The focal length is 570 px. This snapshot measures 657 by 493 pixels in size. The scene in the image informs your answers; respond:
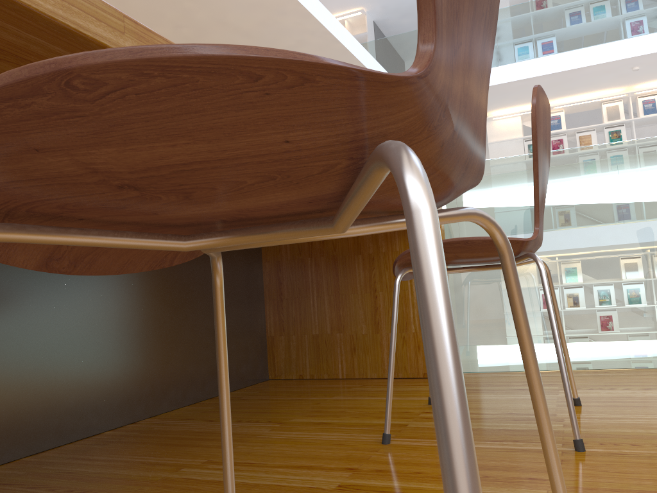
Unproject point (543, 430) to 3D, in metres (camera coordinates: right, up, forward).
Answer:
(0.18, -0.16, 0.49)

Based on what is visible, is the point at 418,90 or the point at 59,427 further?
the point at 59,427

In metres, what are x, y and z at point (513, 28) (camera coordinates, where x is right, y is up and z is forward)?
(2.26, 2.66, 6.96)

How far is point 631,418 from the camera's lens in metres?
1.22

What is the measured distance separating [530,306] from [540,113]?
1.05m

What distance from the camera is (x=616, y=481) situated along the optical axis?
2.77 feet

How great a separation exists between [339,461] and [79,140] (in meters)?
0.91

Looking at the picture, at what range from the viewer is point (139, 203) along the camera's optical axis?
33cm

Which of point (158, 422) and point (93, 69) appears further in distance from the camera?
point (158, 422)

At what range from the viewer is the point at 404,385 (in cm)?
187

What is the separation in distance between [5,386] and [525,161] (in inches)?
68.1

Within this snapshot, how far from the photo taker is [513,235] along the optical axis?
80.1 inches

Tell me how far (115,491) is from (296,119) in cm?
92

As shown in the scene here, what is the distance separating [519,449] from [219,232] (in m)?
0.86

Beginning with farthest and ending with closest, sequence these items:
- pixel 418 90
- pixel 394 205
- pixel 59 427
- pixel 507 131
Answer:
pixel 507 131 > pixel 59 427 > pixel 394 205 > pixel 418 90

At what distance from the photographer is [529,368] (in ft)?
1.59

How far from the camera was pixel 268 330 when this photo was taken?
7.36 feet

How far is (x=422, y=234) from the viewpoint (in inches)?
8.0

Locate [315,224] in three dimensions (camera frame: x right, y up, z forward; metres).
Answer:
(-0.01, 0.01, 0.37)

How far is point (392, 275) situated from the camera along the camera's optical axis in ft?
6.75

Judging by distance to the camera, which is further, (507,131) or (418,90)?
(507,131)

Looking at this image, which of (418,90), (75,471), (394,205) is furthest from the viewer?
(75,471)

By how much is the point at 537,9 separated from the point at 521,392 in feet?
21.3
